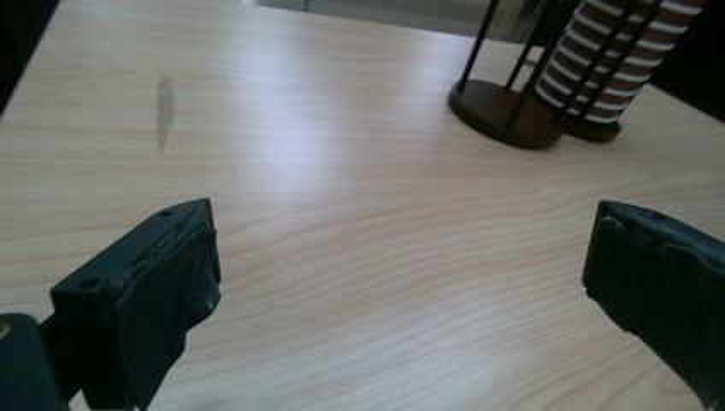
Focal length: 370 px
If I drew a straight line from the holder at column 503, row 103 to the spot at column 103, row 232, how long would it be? 32.2cm
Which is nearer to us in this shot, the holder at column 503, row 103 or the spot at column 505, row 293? the spot at column 505, row 293
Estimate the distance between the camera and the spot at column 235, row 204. 17.9cm
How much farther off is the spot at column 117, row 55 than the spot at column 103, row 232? 11.0cm
